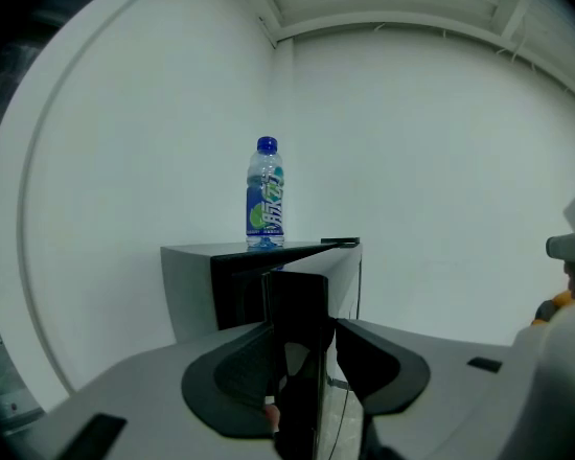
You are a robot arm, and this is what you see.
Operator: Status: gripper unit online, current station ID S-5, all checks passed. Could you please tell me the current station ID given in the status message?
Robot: Station S-5.
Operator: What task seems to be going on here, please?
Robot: The gripper appears to be approaching a microwave-like box with a bottle on top, perhaps to handle one of them.
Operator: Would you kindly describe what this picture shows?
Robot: A wide-angle view past dark gripper fingers shows a plastic bottle with a blue cap standing on a grey and black box-like appliance, with plain white walls behind it.
Operator: What is the depth value of pixel 224,180, in mm? Reply in plain English.
Robot: About 608 millimeters from the camera.
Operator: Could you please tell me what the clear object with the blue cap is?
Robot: It is a plastic drink bottle with a blue and green label.
Operator: Which of these two is further from the camera: the bottle located at 265,196, pixel 419,226? Reply in plain English.
Robot: It would be pixel 419,226.
